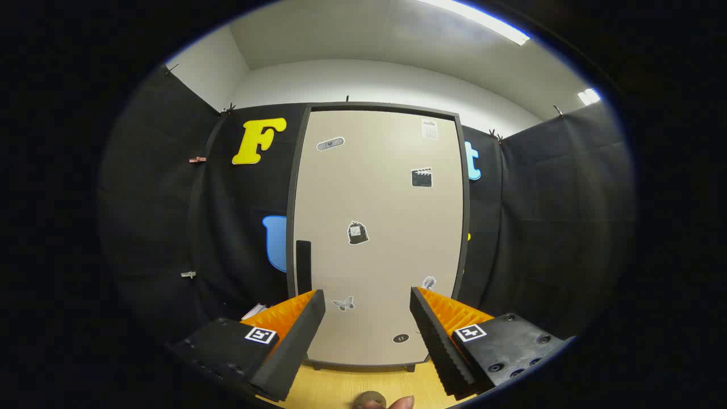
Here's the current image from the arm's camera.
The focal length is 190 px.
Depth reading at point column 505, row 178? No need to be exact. 0.95 m
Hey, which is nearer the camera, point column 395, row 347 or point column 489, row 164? Point column 395, row 347
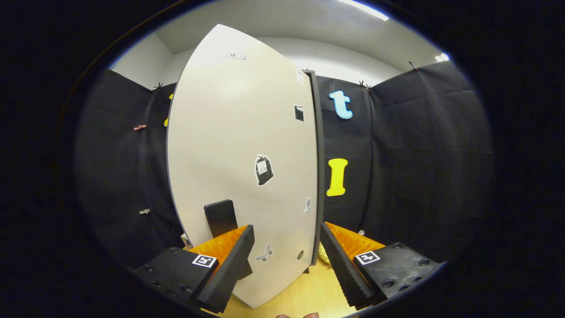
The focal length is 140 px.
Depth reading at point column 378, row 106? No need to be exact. 0.89 m
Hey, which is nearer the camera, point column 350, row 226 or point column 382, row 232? Point column 382, row 232
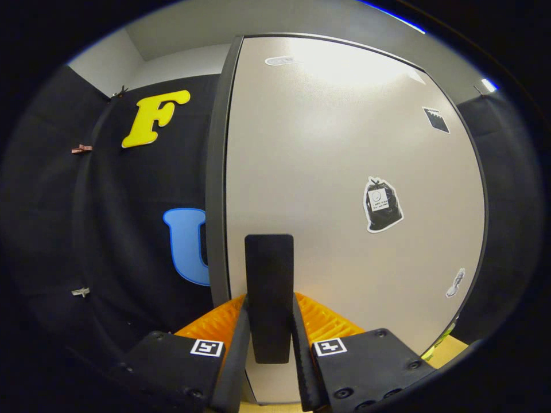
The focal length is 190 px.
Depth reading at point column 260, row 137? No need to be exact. 0.16 m
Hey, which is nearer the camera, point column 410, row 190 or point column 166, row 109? Point column 410, row 190
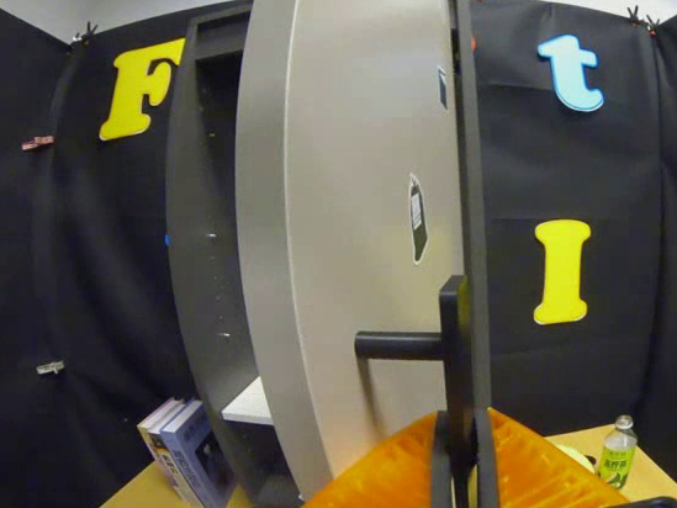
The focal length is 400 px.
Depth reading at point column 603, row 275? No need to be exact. 0.89 m
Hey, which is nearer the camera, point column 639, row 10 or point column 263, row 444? Point column 263, row 444
